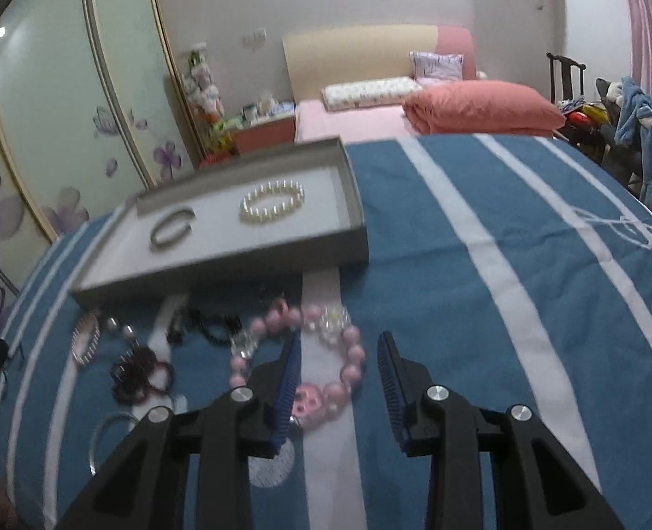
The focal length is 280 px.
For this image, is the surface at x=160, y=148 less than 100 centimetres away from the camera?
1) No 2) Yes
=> 1
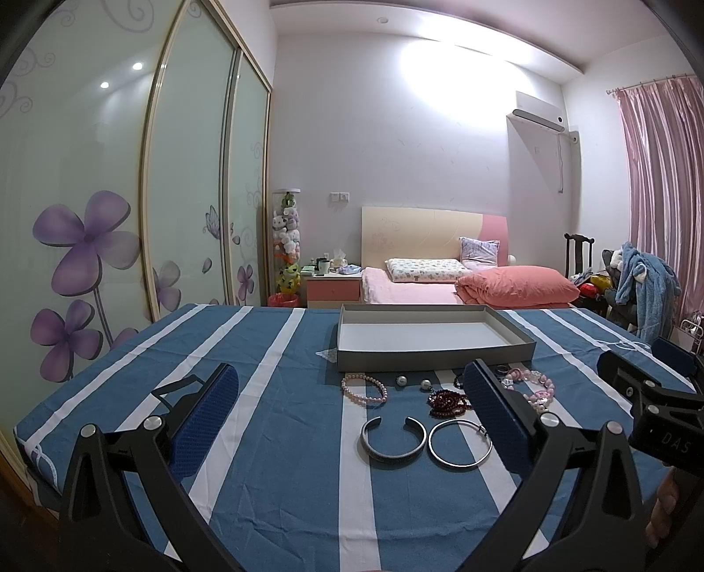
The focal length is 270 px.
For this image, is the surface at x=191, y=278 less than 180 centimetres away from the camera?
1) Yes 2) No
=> 1
